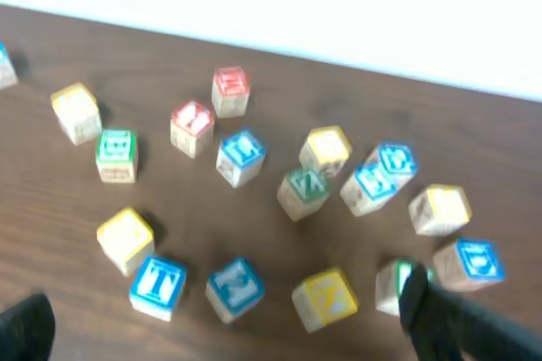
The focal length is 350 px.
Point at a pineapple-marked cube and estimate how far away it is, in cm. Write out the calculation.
Pixel: (125, 233)
Endpoints: (109, 219), (143, 258)
Size in the image = sqrt((143 - 109)^2 + (258 - 219)^2) = 52 px
Actual size ≈ 3.7 cm
Distance from the camera = focal length * actual size / size in the image = 350 * 3.7 / 52 = 24.9 cm
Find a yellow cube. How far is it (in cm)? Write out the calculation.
Pixel: (324, 298)
Endpoints: (298, 310), (348, 287)
Size in the image = sqrt((348 - 298)^2 + (310 - 287)^2) = 55 px
Actual size ≈ 4.0 cm
Distance from the camera = focal length * actual size / size in the image = 350 * 4.0 / 55 = 25.5 cm
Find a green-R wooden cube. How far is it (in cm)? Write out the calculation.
Pixel: (118, 145)
Endpoints: (117, 130), (117, 182)
Size in the image = 182 - 130 = 52 px
Actual size ≈ 4.4 cm
Distance from the camera = focal length * actual size / size in the image = 350 * 4.4 / 52 = 29.6 cm
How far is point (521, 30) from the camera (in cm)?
36.2
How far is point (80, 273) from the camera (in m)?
0.259
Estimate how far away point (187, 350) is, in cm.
24.0
